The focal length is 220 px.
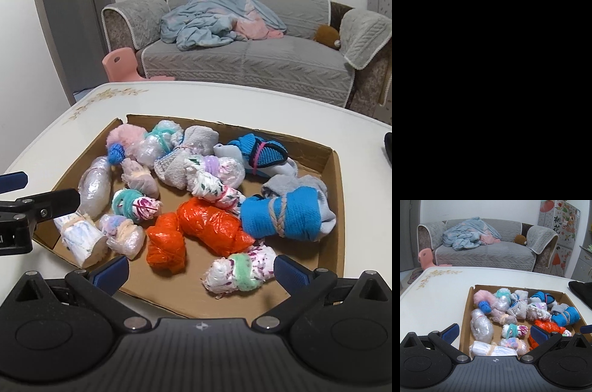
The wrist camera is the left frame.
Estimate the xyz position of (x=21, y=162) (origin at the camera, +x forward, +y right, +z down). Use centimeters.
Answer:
(39.2, -39.5, -8.0)

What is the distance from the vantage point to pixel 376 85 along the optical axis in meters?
0.76

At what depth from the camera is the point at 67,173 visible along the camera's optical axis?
0.25 metres

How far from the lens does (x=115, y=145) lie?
11.13 inches

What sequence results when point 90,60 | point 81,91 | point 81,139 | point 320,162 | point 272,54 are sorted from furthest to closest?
point 81,91, point 90,60, point 272,54, point 81,139, point 320,162

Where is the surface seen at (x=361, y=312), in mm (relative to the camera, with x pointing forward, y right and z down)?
(47, 50, 35)

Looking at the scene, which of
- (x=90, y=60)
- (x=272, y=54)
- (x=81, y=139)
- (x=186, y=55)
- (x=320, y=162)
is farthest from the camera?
(x=90, y=60)

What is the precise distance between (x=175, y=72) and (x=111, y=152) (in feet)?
3.44

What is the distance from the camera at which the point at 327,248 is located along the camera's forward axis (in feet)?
0.60

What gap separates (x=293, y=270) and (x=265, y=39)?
4.556ft

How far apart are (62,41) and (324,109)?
2333 mm

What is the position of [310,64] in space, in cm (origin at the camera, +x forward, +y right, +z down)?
(83.7, 54.6, -64.0)

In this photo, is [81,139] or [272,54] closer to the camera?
[81,139]

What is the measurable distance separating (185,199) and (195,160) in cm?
5.3

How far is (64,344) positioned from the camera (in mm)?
39

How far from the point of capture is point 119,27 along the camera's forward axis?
0.98 m

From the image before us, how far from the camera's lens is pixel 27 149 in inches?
16.76

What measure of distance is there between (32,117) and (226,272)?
1.49 metres

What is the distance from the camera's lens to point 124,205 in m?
0.23

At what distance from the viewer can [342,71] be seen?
785mm

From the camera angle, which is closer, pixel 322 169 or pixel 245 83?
pixel 322 169
